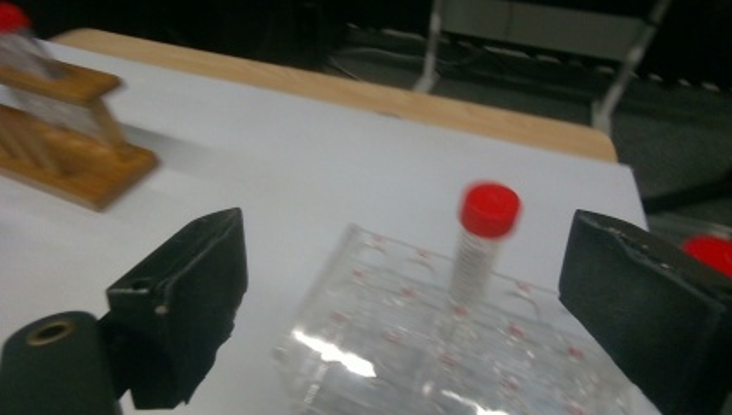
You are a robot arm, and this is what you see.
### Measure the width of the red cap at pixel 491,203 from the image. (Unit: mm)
17 mm.

